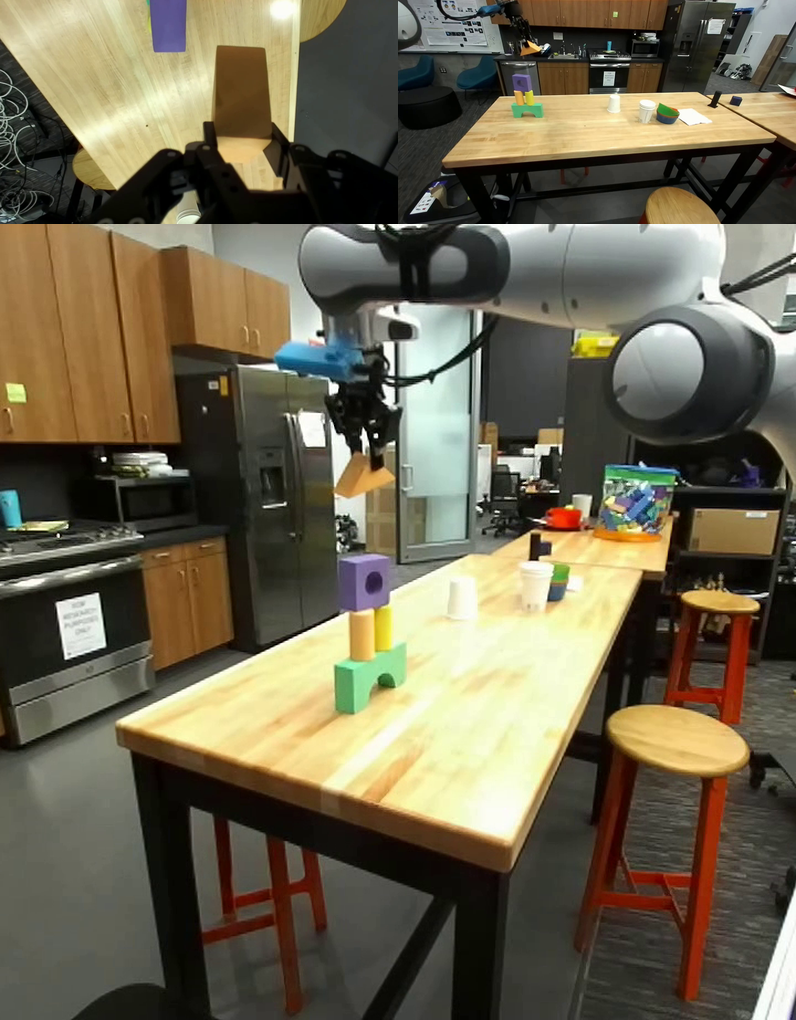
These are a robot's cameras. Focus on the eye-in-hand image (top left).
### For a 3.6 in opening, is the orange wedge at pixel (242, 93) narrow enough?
Yes

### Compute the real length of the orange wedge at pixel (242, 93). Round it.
4 in

